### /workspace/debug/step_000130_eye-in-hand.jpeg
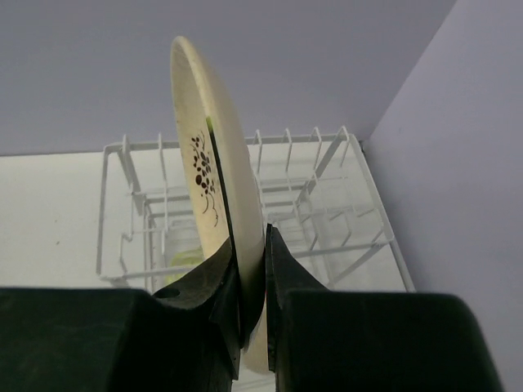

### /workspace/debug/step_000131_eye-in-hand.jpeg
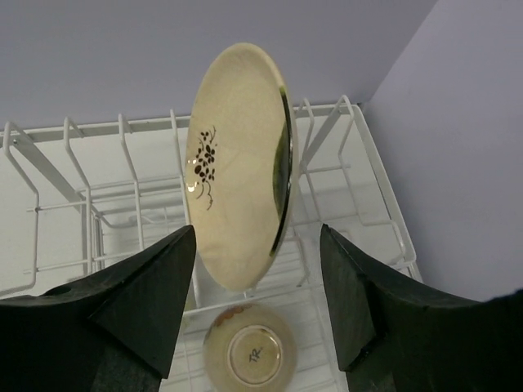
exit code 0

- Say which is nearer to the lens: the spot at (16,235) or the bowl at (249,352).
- the bowl at (249,352)
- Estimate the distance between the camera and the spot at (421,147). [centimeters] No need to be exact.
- 51 cm
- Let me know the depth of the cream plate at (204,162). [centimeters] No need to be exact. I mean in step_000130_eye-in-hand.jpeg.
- 22 cm
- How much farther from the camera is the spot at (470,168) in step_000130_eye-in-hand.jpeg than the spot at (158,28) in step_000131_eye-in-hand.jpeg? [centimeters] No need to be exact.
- 10 cm
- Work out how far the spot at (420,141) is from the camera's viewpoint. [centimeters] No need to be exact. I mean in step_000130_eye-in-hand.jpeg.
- 59 cm
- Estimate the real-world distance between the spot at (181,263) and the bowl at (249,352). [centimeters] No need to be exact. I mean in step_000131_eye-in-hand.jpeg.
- 25 cm
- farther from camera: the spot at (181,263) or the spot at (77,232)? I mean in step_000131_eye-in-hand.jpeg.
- the spot at (77,232)
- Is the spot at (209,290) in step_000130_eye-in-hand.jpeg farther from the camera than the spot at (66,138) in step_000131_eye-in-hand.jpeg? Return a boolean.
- false
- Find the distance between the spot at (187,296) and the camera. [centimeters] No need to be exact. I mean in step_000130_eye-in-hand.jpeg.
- 7 cm
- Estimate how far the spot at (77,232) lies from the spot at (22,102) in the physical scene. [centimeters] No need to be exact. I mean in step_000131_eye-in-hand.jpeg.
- 20 cm
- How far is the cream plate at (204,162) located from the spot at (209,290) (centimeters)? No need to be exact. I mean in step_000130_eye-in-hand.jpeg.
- 15 cm
